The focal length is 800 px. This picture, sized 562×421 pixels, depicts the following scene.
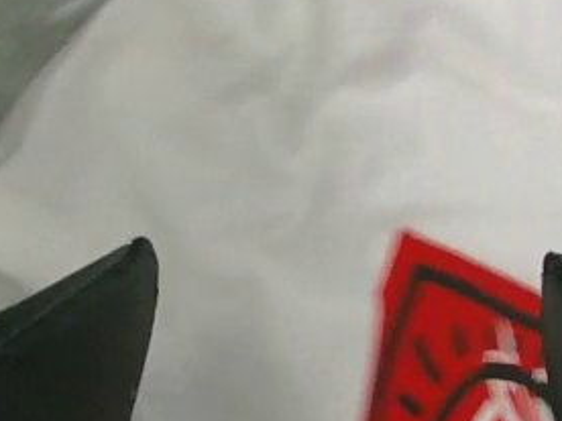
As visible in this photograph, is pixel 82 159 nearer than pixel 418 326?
Yes

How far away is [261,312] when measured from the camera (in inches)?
11.51

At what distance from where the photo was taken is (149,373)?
0.892 feet

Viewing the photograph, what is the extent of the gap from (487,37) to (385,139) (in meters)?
0.08

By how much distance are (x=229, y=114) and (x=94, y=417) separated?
6.90 inches

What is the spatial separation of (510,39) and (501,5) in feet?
0.05

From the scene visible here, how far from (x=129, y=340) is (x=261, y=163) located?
159mm

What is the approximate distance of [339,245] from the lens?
1.015 ft

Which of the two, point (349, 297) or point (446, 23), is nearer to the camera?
point (349, 297)

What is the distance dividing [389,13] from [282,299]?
0.12 meters

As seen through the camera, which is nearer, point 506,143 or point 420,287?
point 420,287

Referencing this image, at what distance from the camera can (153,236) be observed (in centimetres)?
27.3

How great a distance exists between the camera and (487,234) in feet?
1.14

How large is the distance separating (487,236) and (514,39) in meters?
0.09

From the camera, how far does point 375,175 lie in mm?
318

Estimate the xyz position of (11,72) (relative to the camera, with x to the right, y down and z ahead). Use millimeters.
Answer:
(-81, -42, 251)

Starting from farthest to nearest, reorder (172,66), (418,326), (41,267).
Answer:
(418,326) → (172,66) → (41,267)

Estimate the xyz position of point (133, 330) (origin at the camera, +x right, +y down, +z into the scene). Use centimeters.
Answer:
(-2.5, 2.1, 14.2)

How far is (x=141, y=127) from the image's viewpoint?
271mm

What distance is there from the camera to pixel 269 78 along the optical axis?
295 millimetres

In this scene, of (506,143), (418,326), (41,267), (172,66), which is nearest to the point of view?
(41,267)

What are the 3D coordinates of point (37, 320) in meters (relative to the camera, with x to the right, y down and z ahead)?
(-0.031, 0.014, 0.109)

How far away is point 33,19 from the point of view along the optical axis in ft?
0.83
